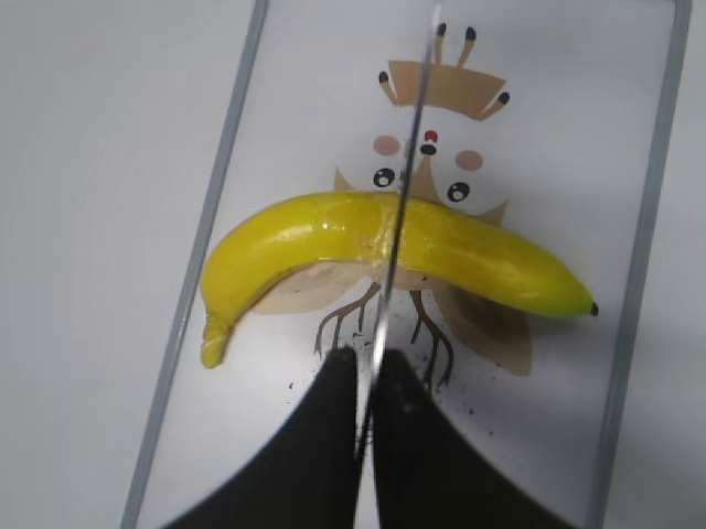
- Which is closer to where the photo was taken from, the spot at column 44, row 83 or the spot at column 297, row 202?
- The spot at column 297, row 202.
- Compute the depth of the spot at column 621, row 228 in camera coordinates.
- 265 millimetres.
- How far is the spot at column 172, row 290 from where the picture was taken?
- 288 millimetres.
